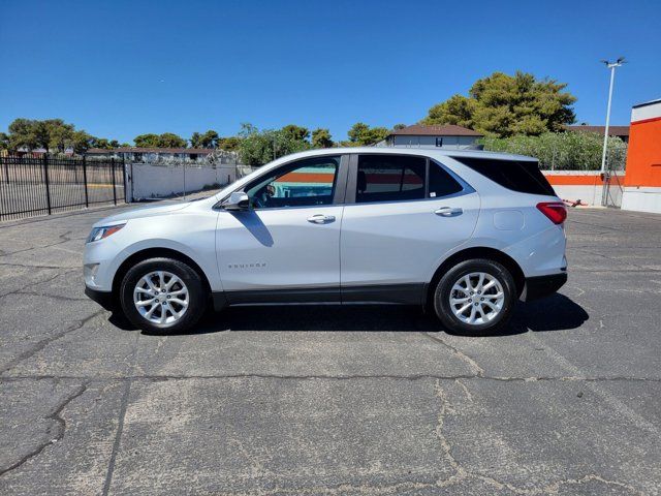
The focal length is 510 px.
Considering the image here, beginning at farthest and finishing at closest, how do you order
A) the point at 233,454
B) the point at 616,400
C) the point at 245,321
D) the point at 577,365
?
the point at 245,321, the point at 577,365, the point at 616,400, the point at 233,454

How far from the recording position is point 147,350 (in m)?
4.54

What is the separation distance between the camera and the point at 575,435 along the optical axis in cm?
318

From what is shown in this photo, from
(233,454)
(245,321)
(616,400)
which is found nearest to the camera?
(233,454)

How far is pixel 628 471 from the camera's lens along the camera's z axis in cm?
278

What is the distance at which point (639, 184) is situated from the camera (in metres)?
25.3

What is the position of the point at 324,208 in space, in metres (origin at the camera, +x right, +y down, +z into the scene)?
(-0.05, -0.38, 4.79)

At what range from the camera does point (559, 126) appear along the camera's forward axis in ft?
175

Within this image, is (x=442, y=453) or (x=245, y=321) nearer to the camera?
(x=442, y=453)

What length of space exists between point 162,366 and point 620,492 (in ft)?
10.8

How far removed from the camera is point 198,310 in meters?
4.83

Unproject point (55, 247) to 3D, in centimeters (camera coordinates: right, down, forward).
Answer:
(-553, -1, 1019)

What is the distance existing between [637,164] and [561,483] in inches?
1080

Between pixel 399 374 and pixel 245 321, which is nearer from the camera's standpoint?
pixel 399 374

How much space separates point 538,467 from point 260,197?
3273 millimetres

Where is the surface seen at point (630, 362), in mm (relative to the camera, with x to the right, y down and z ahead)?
(2602, 990, 4395)

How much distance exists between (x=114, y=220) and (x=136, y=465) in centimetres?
278

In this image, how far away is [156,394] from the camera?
12.1 feet

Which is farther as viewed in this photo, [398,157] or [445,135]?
[445,135]

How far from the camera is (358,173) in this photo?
4906 millimetres

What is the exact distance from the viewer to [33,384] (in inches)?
149

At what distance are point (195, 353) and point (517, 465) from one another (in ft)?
9.15

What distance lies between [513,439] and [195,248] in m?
3.11
